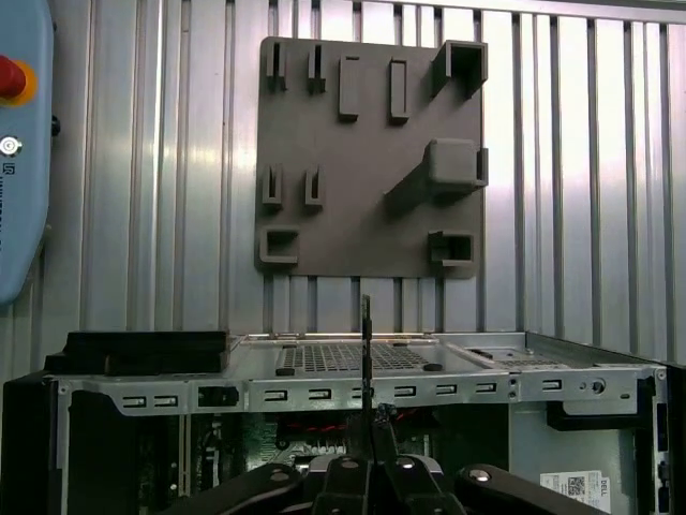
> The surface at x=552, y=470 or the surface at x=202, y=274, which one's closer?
Looks like the surface at x=552, y=470.
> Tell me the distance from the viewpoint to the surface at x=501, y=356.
Roughly 34.9cm.
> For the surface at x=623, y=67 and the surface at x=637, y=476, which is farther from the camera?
The surface at x=623, y=67 sits farther back.
